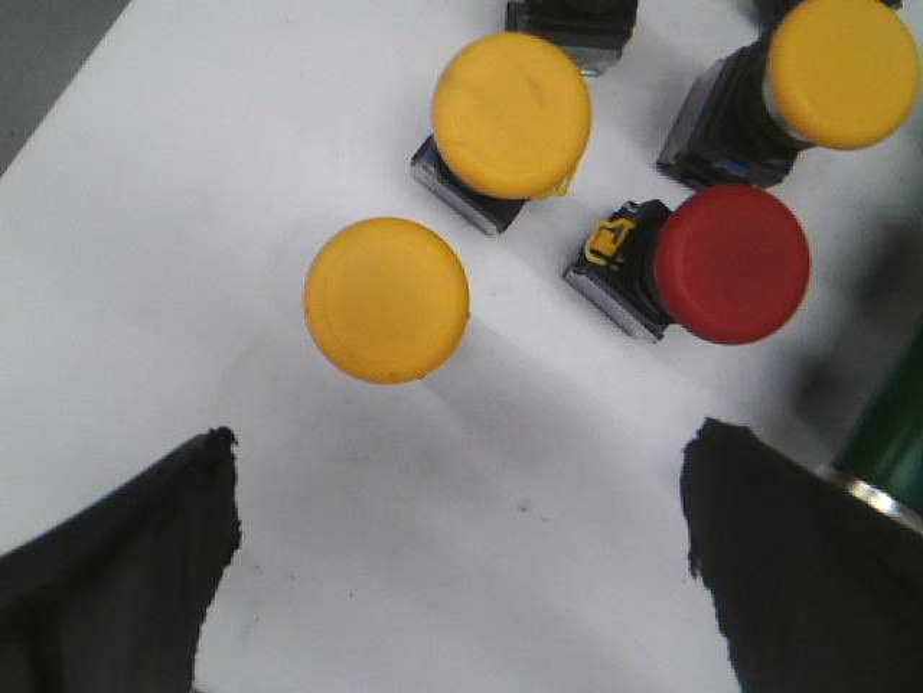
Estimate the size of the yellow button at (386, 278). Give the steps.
True size ≈ 3.7 cm
Opposite edges: (386, 218), (386, 381)
Size in pixels = 381 - 218 = 163 px
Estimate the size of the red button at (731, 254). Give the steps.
True size ≈ 3.7 cm
Opposite edges: (731, 185), (731, 342)
Size in pixels = 342 - 185 = 157 px
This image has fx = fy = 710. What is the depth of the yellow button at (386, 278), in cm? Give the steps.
Distance = focal length · true size / size in pixels = 710 · 3.7 / 163 = 16.1 cm
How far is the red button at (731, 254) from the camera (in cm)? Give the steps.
Distance = focal length · true size / size in pixels = 710 · 3.7 / 157 = 16.7 cm
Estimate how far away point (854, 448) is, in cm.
18.7
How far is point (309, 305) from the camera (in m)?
0.161
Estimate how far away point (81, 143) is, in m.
0.227
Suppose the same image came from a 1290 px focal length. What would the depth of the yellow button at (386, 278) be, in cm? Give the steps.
Distance = focal length · true size / size in pixels = 1290 · 3.7 / 163 = 29.3 cm
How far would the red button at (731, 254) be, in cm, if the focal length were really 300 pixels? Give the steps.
Distance = focal length · true size / size in pixels = 300 · 3.7 / 157 = 7.1 cm
